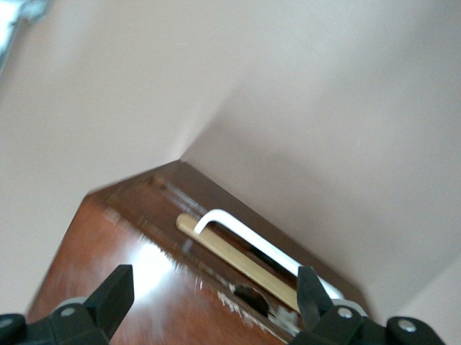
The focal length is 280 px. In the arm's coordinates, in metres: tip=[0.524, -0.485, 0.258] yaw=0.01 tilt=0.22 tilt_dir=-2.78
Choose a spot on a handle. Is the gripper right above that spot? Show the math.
Handle: at (252, 233)
Going straight down, the gripper lands at: (263, 188)
Offset right in the picture ≈ 0.006 m (as if seen from straight overhead; perspective puts the point's pixel left of the landing spot)
Offset up in the picture ≈ -0.014 m
Picture right, in the arm's axes = (cos(yaw), sin(yaw)) = (cos(0.01), sin(0.01)) = (1.000, 0.010)
Picture up, in the arm's axes = (-sin(yaw), cos(yaw)) = (-0.010, 1.000)
Move = offset right × picture right + offset up × picture up = 0.006 × (1.000, 0.010) + (-0.014) × (-0.010, 1.000) = (0.006, -0.014) m
Goal = tip + move = (0.524, -0.485) + (0.006, -0.014) = (0.530, -0.499) m
Length of the move = √(0.006² + (-0.014)²) = 0.015 m
Lined up (within 0.02 m)? 0.015 < 0.02, so yes
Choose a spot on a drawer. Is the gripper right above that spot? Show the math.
Drawer: at (180, 302)
Going straight down, the gripper lands at: (263, 188)
Offset right in the picture ≈ -0.048 m
Offset up in the picture ≈ -0.057 m
Picture right, in the arm's axes = (cos(yaw), sin(yaw)) = (cos(0.01), sin(0.01)) = (1.000, 0.010)
Picture up, in the arm's axes = (-sin(yaw), cos(yaw)) = (-0.010, 1.000)
Move = offset right × picture right + offset up × picture up = -0.048 × (1.000, 0.010) + (-0.057) × (-0.010, 1.000) = (-0.047, -0.057) m
Goal = tip + move = (0.524, -0.485) + (-0.047, -0.057) = (0.477, -0.542) m
Length of the move = √((-0.047)² + (-0.057)²) = 0.074 m
Lined up (within 0.02 m)? 0.074 ≥ 0.02, so no
